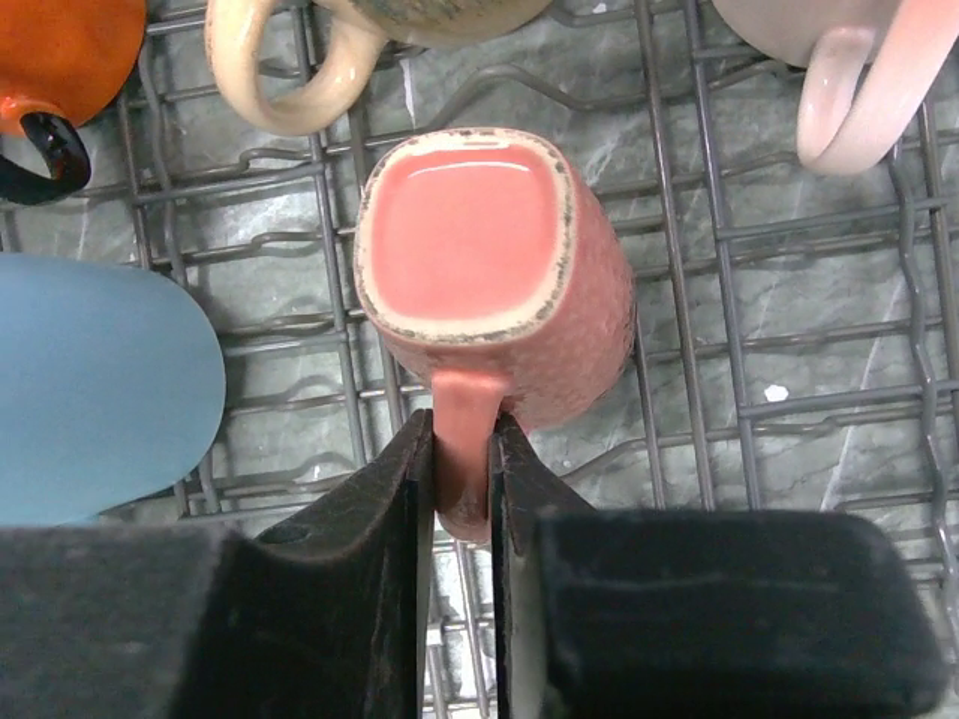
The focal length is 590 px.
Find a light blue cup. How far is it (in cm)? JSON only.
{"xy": [111, 360], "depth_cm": 16.0}
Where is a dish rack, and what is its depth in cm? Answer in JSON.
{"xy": [790, 283], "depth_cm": 19.9}
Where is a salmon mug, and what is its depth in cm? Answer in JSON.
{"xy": [495, 276], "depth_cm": 10.9}
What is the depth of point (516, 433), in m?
0.124
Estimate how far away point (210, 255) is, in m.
0.215
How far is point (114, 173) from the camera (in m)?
0.216
